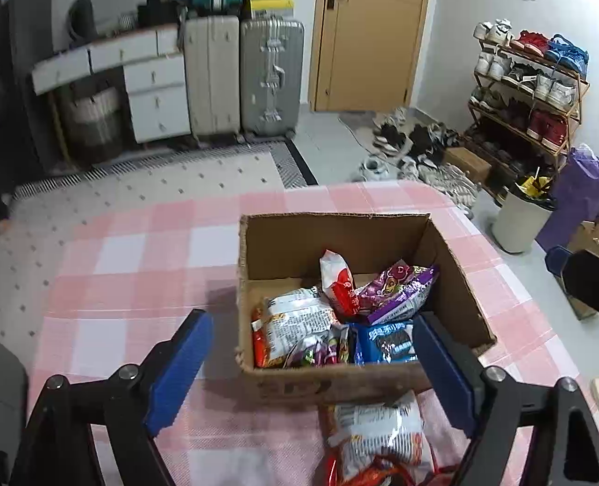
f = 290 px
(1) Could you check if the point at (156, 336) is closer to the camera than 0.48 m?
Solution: yes
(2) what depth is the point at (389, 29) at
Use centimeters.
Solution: 217.3 cm
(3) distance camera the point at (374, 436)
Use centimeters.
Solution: 20.6 cm
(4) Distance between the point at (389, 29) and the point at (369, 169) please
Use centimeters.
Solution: 187.7 cm
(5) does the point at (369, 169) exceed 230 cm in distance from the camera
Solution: no
